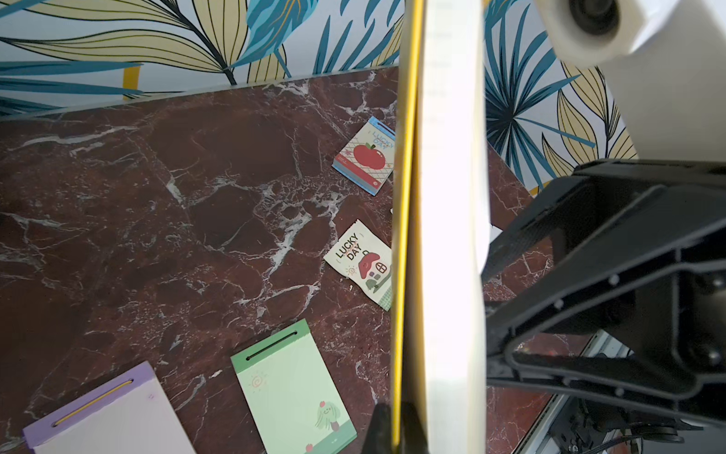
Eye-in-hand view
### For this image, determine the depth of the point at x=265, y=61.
The depth is 61.2cm.

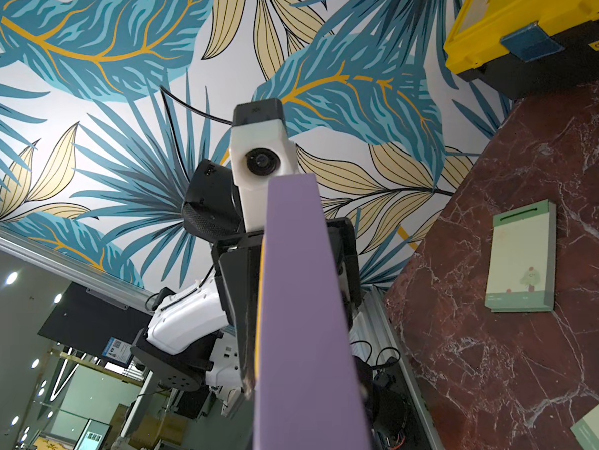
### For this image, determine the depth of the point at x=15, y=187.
The depth is 73.3cm.

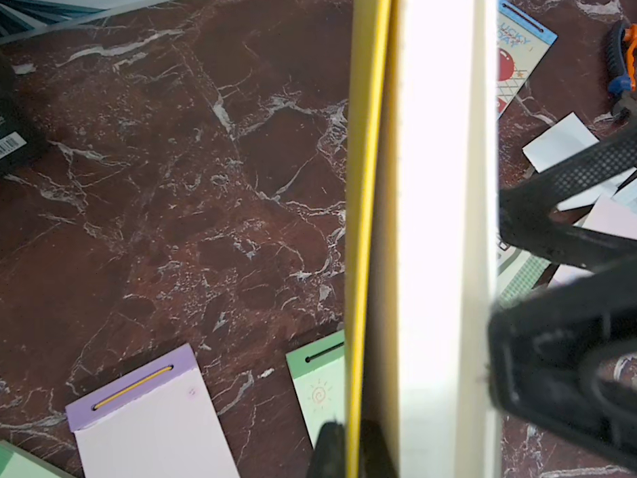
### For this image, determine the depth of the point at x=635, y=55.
The depth is 53.2cm.

